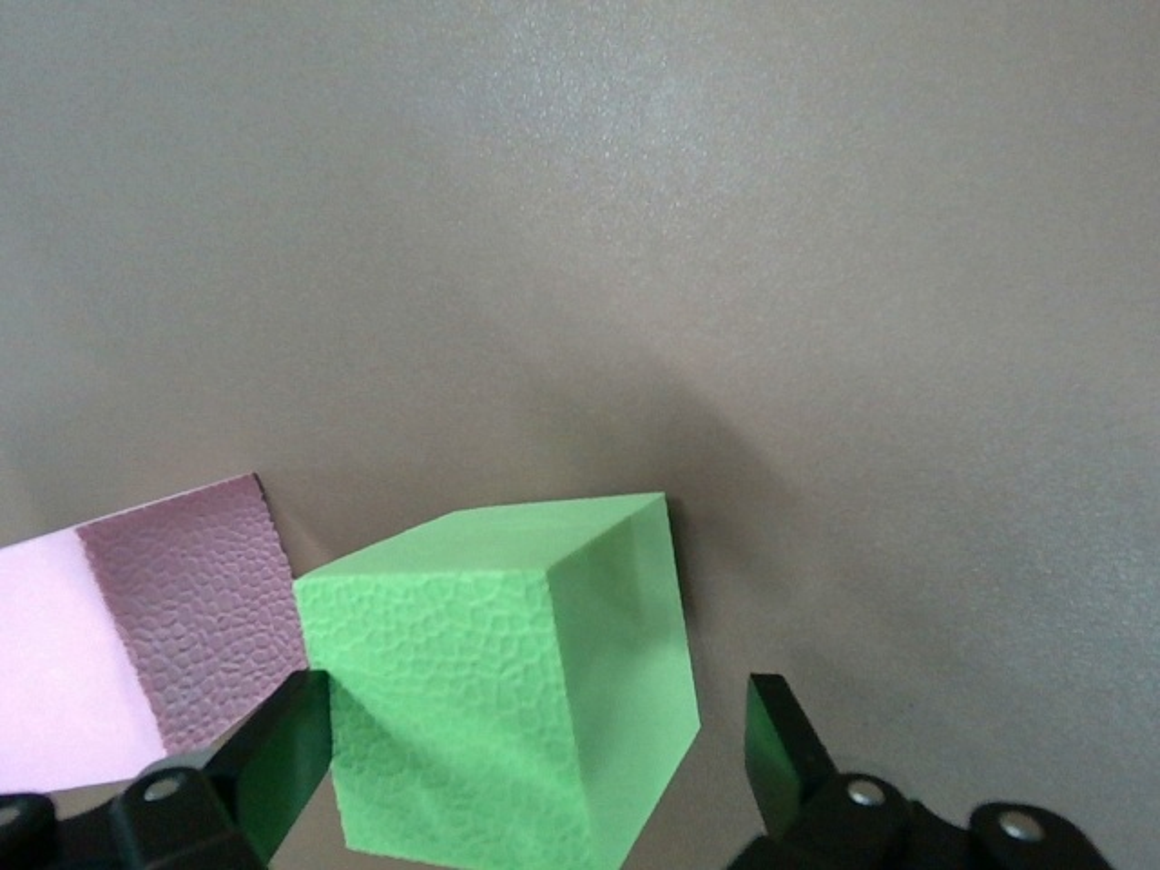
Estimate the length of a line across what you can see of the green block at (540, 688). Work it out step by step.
Physical span ~ 8.5 cm
Opposite edges: (332, 721), (690, 665)
Span in pixels = sqrt((690 - 332)**2 + (721 - 665)**2) = 362 px
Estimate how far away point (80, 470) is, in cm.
22.3
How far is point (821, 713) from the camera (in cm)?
17.8
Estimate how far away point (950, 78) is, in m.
0.145
